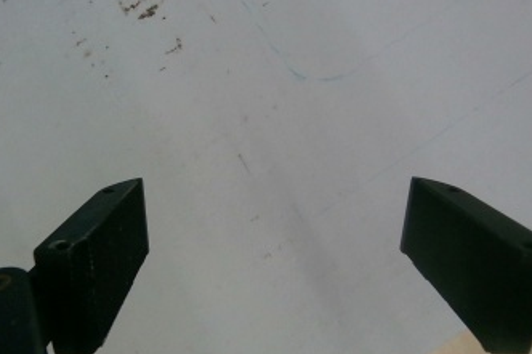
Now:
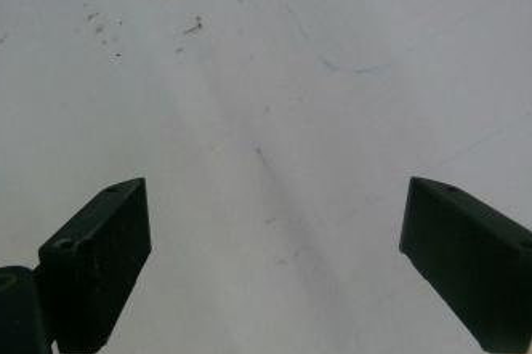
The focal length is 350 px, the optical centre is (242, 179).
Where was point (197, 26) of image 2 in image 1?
[177, 46]
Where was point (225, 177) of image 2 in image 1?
[211, 181]
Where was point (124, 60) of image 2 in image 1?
[112, 80]
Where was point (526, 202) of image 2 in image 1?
[480, 187]
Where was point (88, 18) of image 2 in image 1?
[77, 44]
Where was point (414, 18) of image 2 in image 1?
[371, 29]
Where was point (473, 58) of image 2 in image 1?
[425, 62]
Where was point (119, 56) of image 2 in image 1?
[107, 77]
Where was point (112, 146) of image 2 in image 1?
[106, 160]
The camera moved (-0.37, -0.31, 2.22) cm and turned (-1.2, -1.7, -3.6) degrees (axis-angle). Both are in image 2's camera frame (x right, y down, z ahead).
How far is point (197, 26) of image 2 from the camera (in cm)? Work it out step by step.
Match in image 1: (177, 46)
Lens distortion: small
Without the rotation = (177, 46) rotated by (1.2, 1.7, 3.6) degrees = (196, 35)
Disparity in y = 35 - 26 = 9 px, too small to triangulate
Depth ≈ 22.9 cm
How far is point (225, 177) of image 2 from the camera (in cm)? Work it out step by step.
Match in image 1: (211, 181)
Lens distortion: small
Without the rotation = (211, 181) rotated by (1.2, 1.7, 3.6) degrees = (222, 172)
Disparity in y = 172 - 177 = -5 px, too small to triangulate
Depth ≈ 22.6 cm
